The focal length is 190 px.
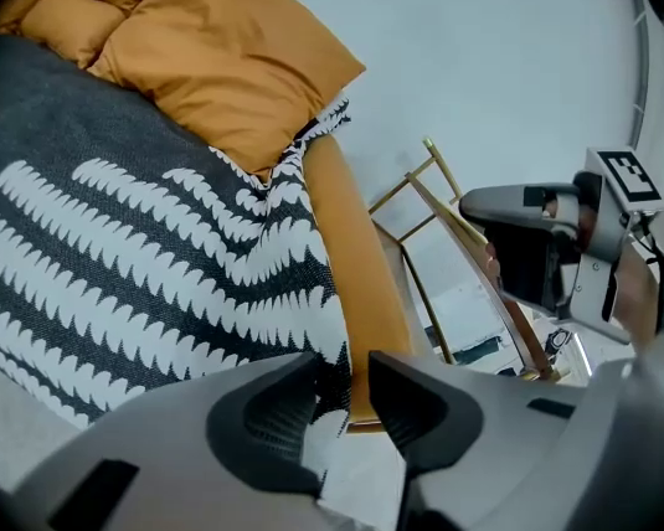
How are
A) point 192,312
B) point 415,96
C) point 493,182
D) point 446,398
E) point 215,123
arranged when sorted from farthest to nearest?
1. point 493,182
2. point 415,96
3. point 215,123
4. point 192,312
5. point 446,398

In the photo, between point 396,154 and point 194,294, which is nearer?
point 194,294

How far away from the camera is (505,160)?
605mm

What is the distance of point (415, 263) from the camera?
1029 millimetres

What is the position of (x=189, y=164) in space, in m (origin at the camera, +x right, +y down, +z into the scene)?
(-0.214, -0.149, 0.222)

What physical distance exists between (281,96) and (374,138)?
385 millimetres

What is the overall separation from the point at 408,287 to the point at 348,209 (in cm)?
57.9

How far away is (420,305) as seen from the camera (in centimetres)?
70.2

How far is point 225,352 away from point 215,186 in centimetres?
23.0

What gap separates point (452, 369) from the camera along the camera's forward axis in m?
0.07

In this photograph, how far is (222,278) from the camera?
0.658ft

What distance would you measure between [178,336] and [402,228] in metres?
0.95

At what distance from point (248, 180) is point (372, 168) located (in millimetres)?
493

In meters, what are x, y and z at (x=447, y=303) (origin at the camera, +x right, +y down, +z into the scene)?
(0.591, 0.198, 0.858)

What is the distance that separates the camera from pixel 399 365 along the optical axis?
87mm

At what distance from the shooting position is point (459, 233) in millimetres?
358

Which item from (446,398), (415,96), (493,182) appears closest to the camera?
(446,398)

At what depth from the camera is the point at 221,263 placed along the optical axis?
20.7cm

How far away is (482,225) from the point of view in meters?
0.14

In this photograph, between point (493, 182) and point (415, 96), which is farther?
point (493, 182)

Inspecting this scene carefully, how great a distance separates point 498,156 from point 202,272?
1.10 metres

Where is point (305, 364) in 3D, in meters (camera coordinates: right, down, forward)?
(-0.015, 0.055, 0.097)
